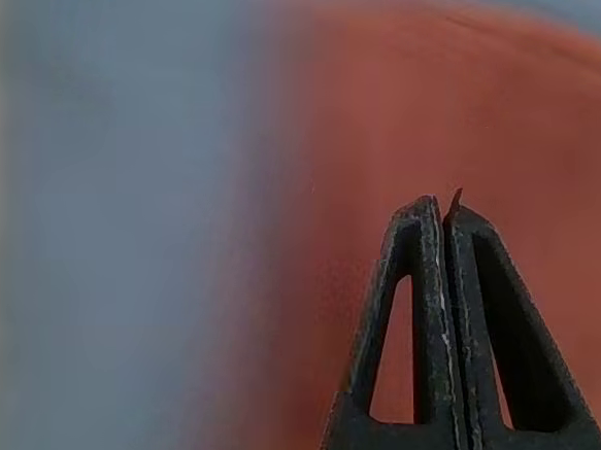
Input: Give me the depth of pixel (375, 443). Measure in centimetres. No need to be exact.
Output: 8 cm
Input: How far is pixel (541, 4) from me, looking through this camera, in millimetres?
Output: 167 mm
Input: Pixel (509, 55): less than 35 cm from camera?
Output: Yes
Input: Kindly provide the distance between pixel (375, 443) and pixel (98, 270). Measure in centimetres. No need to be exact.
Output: 11 cm
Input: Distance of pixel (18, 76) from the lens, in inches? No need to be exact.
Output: 7 in
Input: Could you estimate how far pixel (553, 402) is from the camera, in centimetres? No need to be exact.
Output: 8 cm
